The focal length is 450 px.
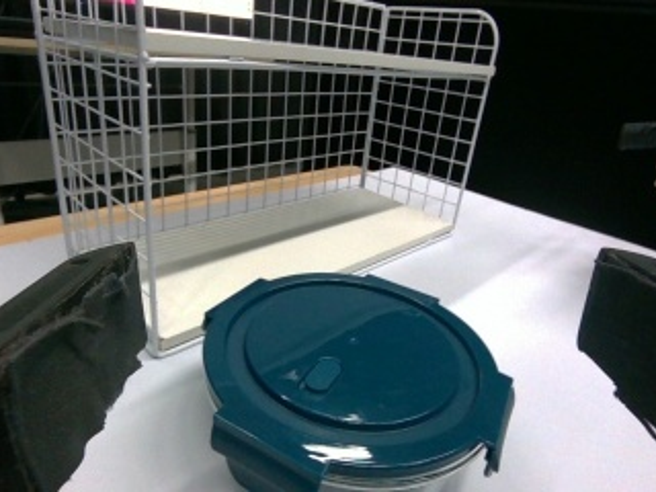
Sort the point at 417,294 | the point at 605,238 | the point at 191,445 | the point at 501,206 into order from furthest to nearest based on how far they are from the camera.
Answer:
1. the point at 501,206
2. the point at 605,238
3. the point at 417,294
4. the point at 191,445

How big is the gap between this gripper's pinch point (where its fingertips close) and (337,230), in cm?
38.1

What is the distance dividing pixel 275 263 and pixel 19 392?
1.149ft

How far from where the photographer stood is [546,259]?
0.52 meters

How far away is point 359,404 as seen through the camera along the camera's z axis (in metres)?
0.19

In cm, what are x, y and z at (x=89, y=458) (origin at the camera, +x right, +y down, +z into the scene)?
(-12.1, 10.8, 22.0)

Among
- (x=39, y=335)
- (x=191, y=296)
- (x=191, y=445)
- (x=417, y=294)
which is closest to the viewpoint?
(x=39, y=335)

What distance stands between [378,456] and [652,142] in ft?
1.44

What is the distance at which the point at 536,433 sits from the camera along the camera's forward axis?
10.84 inches

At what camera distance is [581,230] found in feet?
2.08

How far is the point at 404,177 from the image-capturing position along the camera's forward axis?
74.6 centimetres

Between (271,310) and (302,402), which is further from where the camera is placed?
(271,310)

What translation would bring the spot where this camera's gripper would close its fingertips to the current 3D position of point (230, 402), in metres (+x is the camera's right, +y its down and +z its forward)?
(-0.048, 0.057, 0.066)

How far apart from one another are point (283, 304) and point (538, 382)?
0.655 ft

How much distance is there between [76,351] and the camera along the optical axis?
6.9 centimetres

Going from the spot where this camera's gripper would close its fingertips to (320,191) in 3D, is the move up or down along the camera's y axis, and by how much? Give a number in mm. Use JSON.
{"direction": "up", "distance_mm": 82}

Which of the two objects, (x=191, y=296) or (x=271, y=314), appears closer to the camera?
(x=271, y=314)

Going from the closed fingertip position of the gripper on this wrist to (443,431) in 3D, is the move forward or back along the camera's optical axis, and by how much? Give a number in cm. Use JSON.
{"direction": "forward", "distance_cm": 7.0}

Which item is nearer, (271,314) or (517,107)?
(271,314)

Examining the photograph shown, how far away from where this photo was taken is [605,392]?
319 mm

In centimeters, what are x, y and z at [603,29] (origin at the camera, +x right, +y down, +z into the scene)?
(46.0, -36.2, 74.5)

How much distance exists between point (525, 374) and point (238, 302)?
221mm

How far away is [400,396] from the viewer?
194 mm

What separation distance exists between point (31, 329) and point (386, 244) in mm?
429

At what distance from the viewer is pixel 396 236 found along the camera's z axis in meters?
0.50

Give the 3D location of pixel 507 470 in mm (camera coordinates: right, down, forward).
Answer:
(100, 125, 248)

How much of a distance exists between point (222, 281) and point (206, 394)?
0.370ft
